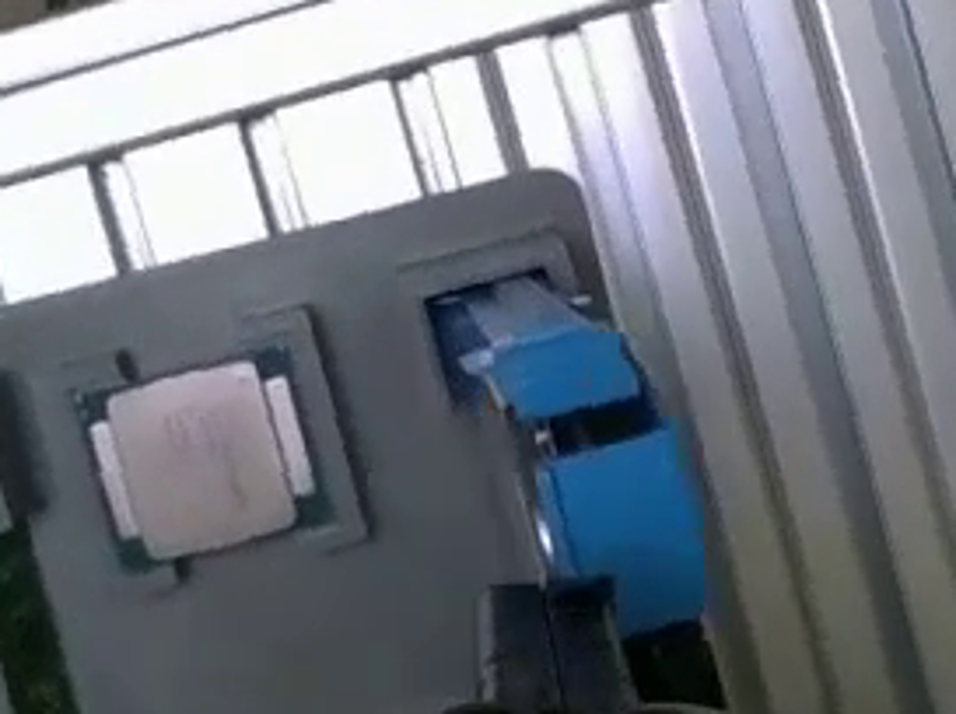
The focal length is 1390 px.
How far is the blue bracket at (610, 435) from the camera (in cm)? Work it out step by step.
Physical size ≈ 2.0 cm
Opposite edges: (532, 478), (656, 411)
Size in pixels = √((656 − 532)² + (478 − 411)²) = 141 px
Depth = focal length × physical size ÷ size in pixels = 1390 × 2.0 ÷ 141 = 19.7 cm
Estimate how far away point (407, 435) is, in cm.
33.6
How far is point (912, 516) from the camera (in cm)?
34.6
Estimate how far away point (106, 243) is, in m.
0.346
